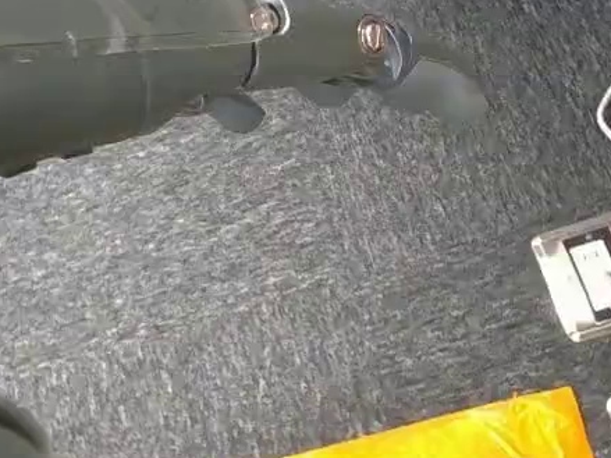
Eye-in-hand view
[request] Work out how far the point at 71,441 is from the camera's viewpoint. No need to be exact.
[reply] roughly 672 mm
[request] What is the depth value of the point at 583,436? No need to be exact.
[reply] roughly 541 mm
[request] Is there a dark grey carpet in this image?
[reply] yes
